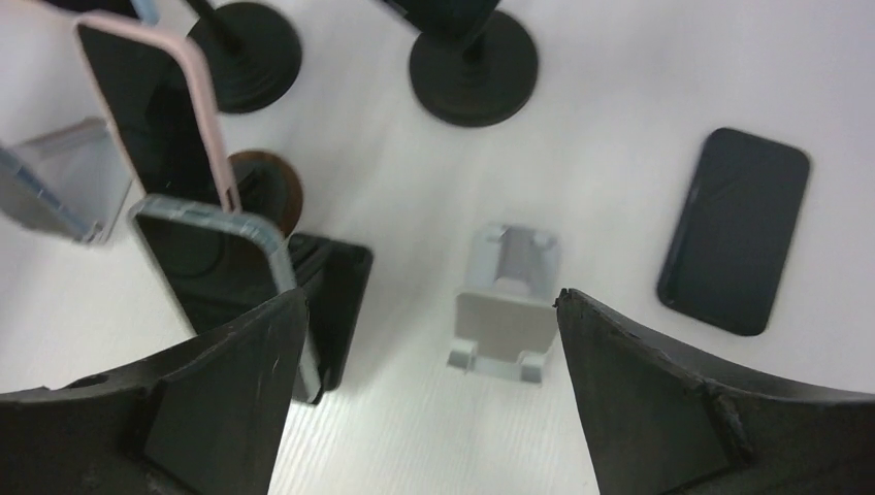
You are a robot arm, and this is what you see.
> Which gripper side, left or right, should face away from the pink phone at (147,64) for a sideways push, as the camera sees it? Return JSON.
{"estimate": "right"}
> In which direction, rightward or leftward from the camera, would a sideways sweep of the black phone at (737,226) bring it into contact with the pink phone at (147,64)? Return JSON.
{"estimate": "leftward"}
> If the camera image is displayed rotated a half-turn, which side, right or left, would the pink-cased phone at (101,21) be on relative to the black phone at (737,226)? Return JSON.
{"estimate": "right"}
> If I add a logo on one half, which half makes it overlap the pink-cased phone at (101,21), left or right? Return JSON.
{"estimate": "left"}
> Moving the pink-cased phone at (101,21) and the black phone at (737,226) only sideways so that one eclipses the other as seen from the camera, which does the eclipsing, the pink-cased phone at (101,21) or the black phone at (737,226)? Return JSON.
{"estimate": "the pink-cased phone"}
